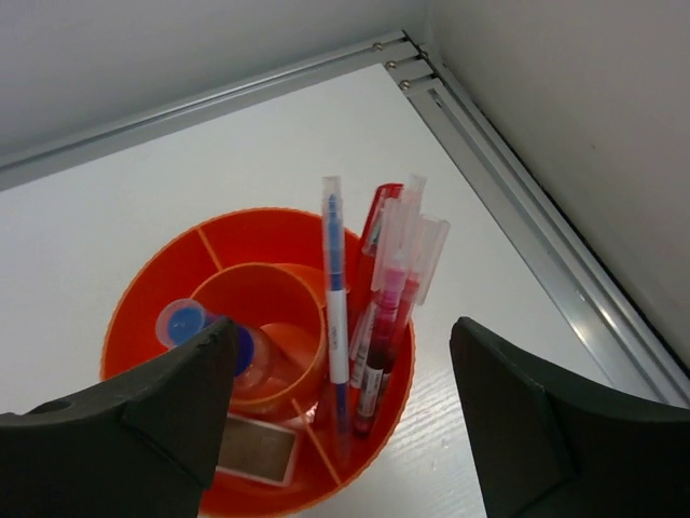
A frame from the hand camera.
Of the metal rail @ [539, 237] and the beige block @ [254, 448], the more distant from the viewpoint is the metal rail.
The estimated depth of the round orange tub @ [162, 283] from the camera is 22.3 cm.
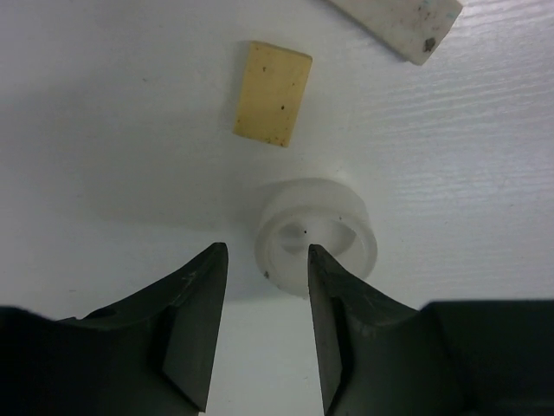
Of the point at [30, 364] and the white bar @ [398, 22], the more distant from the viewpoint is the white bar @ [398, 22].
The estimated depth of the point at [450, 255] from the camera is 16.0 cm.
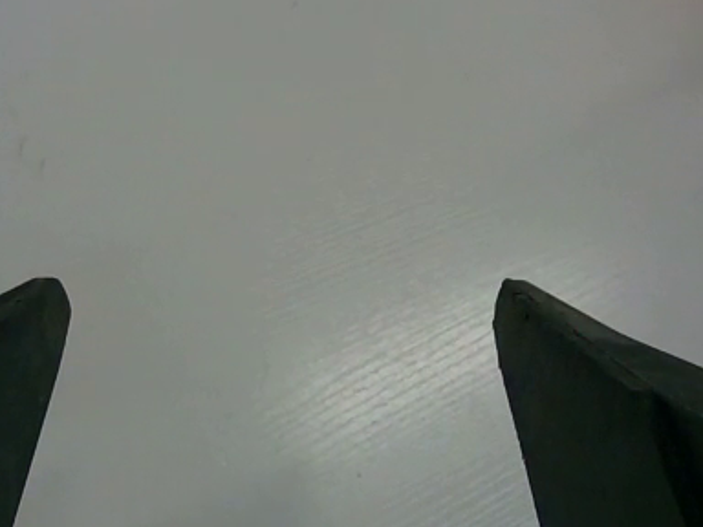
Of the point at [33, 388] and the point at [185, 4], the more distant from the viewpoint is the point at [185, 4].
The estimated depth of the point at [436, 286] from the camera is 38.1 cm.
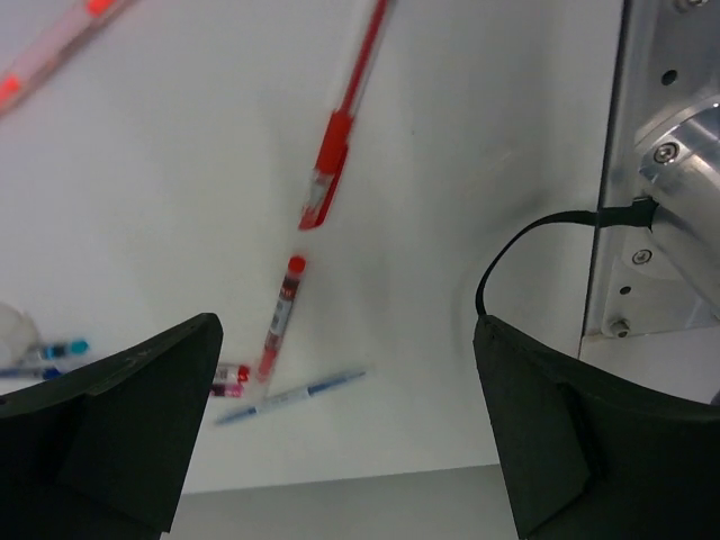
The estimated depth of the red pen @ [334, 146] from the camera is 20.5 cm.
